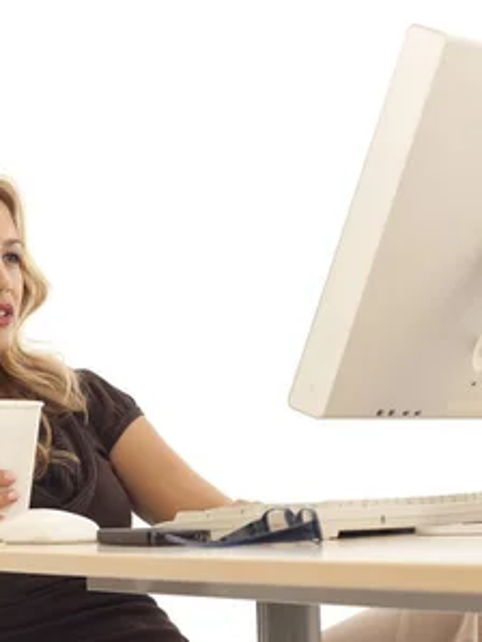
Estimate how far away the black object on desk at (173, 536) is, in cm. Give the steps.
Edges: (96, 534), (319, 523)
Physical size ~ 19.1 cm
Apparent size = sqrt((319 - 96)**2 + (534 - 523)**2) = 223 px
Focal length ~ 3360 px
Distance from the camera = focal length * physical size / apparent size = 3360 * 19.1 / 223 = 287.8 cm
